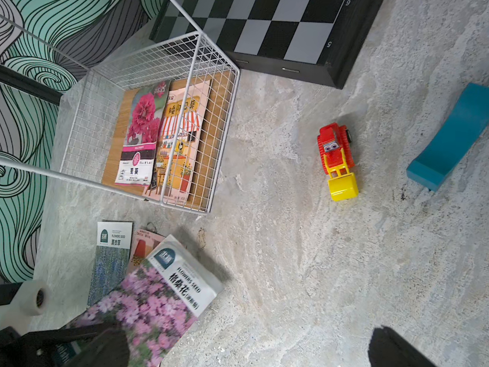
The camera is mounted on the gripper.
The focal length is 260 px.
hand-cam up/down offset from the gripper axis to the teal block near column 456, row 137 ... Up: 4 cm
the teal block near column 456, row 137 lateral side vs the fingertips ... Right
viewer distance to the lavender packet near column 109, row 259 ... 47 cm
